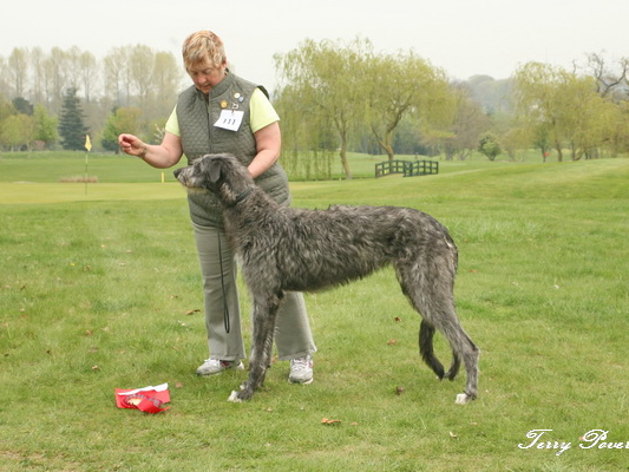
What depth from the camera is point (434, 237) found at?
5.03m

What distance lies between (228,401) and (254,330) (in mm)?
587

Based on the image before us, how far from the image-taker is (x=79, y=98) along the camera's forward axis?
258ft

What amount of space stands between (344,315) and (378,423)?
3062 mm

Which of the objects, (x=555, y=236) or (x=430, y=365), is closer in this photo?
(x=430, y=365)

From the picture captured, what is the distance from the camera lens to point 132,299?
8413mm

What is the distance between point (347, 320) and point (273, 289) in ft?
7.61

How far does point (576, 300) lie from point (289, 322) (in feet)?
13.3

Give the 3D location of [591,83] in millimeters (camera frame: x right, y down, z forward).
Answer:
(21729, -11978, 53516)

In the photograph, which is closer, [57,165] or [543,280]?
[543,280]

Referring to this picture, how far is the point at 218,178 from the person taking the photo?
17.2ft

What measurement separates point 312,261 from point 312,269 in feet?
0.24

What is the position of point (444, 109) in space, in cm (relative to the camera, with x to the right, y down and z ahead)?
(950, -929, 4983)

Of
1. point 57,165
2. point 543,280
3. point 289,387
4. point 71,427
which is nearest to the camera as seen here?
point 71,427

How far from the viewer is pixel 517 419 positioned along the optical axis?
464cm

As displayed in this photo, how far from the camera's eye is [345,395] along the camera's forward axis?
17.2 ft

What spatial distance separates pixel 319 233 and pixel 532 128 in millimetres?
53213

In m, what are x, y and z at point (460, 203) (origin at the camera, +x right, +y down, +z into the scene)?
(4.53, -1.00, 21.07)

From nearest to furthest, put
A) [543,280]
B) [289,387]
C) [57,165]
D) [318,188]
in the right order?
[289,387] < [543,280] < [318,188] < [57,165]

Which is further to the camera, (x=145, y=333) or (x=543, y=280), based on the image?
(x=543, y=280)

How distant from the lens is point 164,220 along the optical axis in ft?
58.7

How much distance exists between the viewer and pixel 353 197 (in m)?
26.1

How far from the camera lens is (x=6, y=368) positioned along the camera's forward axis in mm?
5859
